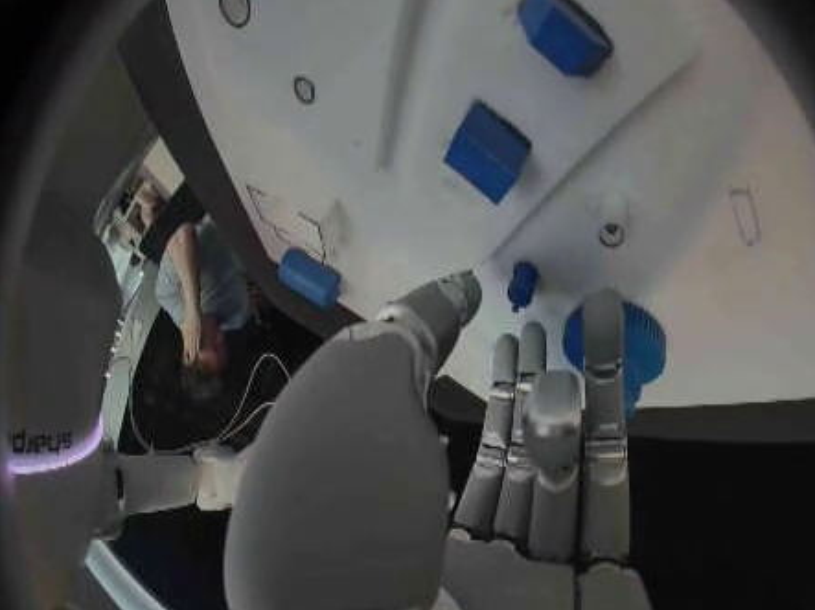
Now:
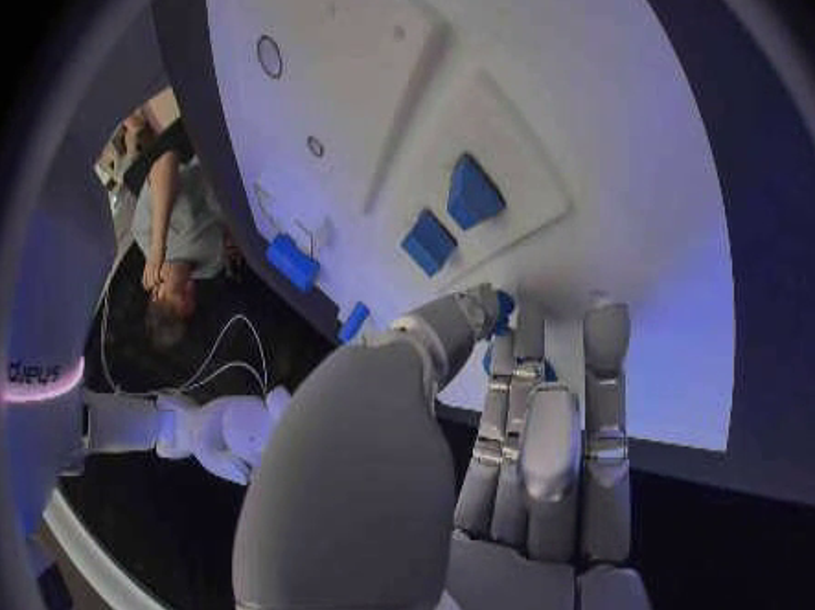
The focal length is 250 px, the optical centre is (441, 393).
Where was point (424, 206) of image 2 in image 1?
[471, 100]
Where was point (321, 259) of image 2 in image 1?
[338, 265]
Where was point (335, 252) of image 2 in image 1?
[355, 249]
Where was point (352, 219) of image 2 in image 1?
[367, 184]
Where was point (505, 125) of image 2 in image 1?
out of view
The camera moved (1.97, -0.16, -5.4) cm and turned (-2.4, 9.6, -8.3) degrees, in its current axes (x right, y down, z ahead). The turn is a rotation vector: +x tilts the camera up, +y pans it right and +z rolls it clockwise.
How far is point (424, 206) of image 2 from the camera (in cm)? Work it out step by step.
Match in image 1: (471, 100)
Lens distortion: too large to triangulate
Depth by eye ≈ 11.4 cm
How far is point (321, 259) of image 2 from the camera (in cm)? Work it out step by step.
Match in image 1: (338, 265)
Lens distortion: too large to triangulate
Depth by eye ≈ 24.2 cm
